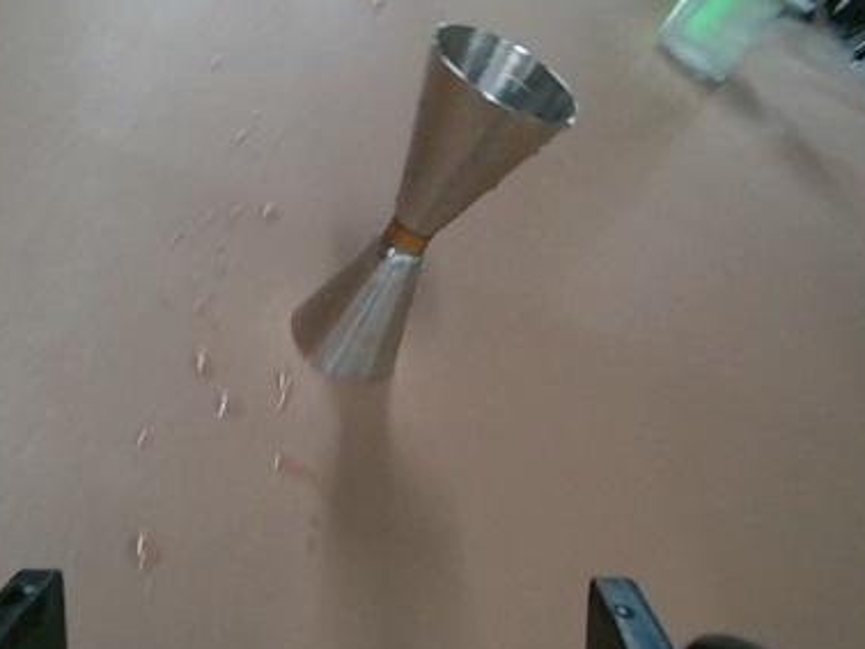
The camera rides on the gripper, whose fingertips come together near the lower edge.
the metal jigger near x=492, y=104 vert. offset from the tool axis, wrist cam - up 10.4 cm
the metal jigger near x=492, y=104 observed depth - 24.0 cm
